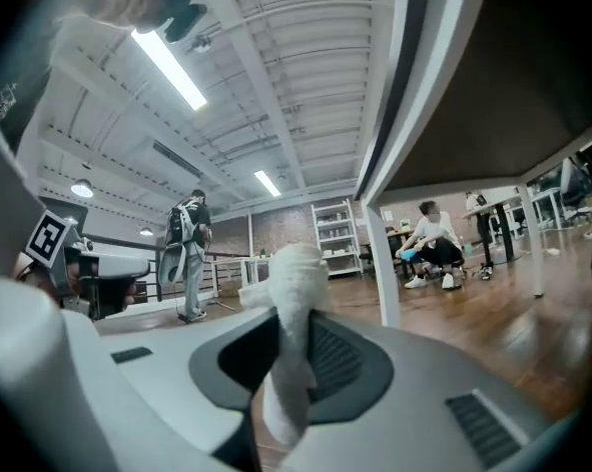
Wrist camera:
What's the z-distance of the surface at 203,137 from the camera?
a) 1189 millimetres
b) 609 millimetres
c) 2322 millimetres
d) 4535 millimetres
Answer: c
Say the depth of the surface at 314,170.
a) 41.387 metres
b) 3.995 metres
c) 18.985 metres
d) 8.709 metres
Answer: b
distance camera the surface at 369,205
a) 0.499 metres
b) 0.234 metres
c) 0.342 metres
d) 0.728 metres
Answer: a
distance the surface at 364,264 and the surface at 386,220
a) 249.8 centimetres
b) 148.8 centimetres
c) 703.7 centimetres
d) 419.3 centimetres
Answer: b
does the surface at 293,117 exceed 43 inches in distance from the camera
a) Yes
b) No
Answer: a
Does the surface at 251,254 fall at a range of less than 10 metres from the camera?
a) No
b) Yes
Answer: b
